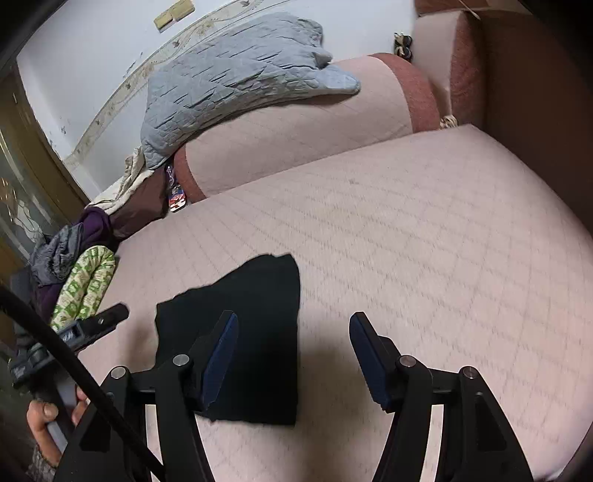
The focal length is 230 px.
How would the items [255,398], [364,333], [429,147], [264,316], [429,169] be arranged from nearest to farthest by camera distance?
[364,333]
[255,398]
[264,316]
[429,169]
[429,147]

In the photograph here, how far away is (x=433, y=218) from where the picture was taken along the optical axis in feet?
0.906

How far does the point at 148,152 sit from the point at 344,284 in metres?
0.727

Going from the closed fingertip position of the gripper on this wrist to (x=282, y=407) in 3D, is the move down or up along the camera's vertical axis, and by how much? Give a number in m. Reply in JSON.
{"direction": "down", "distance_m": 0.119}

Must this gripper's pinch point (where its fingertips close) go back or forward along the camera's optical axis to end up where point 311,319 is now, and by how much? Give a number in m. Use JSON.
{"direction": "forward", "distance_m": 0.128}

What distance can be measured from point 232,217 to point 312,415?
0.425 m

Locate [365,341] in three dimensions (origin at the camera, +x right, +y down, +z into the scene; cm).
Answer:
(3.2, 3.8, 8.9)

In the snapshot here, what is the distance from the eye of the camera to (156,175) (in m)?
0.633

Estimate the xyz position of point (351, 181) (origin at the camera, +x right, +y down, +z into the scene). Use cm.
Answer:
(11.2, -13.5, 41.1)

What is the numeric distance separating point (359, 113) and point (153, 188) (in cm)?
65.4

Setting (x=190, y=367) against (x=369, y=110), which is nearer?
(x=190, y=367)

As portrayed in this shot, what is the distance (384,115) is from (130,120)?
1025 millimetres

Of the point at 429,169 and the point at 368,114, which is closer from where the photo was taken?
the point at 429,169

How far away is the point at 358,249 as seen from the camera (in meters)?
0.298

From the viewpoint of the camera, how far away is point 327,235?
339 mm

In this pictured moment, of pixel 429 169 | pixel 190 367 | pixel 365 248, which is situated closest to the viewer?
pixel 190 367

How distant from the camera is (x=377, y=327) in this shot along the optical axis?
0.714 feet

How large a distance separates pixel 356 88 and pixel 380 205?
0.324 m

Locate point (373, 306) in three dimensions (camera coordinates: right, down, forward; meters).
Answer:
(0.089, 0.060, 0.236)

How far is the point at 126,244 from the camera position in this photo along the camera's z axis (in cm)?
68.2

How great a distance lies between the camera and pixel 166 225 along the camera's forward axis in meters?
0.629

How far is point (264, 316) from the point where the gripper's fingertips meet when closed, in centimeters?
13.7

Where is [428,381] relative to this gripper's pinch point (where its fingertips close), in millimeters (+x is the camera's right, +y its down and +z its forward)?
(46, 8, -71)

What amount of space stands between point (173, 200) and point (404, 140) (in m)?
0.716

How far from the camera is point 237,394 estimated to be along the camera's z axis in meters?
0.203

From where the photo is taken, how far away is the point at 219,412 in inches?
7.78

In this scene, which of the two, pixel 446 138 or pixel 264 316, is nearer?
pixel 264 316
